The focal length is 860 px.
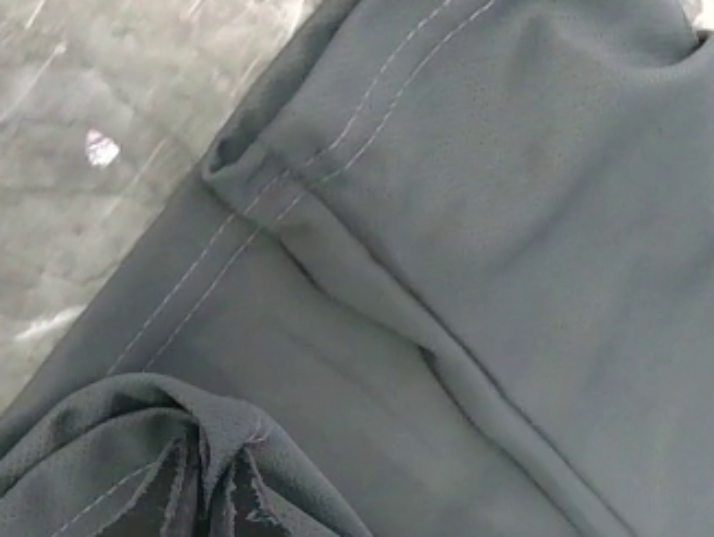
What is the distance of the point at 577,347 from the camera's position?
22.3 centimetres

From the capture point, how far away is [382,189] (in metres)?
0.18

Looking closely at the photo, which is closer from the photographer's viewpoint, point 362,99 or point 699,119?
point 362,99

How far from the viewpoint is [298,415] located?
0.655 feet

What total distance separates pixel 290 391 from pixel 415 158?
5.9cm

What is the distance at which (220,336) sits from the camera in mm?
188

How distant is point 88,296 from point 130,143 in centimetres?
3.3

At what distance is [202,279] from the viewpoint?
18.3 centimetres

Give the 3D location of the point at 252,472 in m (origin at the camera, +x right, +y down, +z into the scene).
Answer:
(-0.015, 0.030, 0.124)

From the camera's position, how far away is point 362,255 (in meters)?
0.19

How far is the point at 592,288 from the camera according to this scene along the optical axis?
0.22 m

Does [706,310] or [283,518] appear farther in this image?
[706,310]

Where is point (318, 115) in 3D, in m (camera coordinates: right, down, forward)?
(-0.008, -0.030, 0.172)

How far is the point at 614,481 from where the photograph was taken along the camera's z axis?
9.51 inches

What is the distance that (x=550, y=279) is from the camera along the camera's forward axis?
0.21 meters

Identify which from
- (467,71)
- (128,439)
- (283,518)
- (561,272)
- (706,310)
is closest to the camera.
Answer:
(283,518)

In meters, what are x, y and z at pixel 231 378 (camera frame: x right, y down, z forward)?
(-0.028, 0.025, 0.191)

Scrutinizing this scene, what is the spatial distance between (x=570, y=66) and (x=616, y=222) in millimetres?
42

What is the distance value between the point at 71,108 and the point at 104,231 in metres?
0.03

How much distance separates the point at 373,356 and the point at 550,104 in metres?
0.07

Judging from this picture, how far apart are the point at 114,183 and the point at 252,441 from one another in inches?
2.37

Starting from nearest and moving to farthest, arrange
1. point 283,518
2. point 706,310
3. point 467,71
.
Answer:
point 283,518, point 467,71, point 706,310

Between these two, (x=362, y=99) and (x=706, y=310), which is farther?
(x=706, y=310)
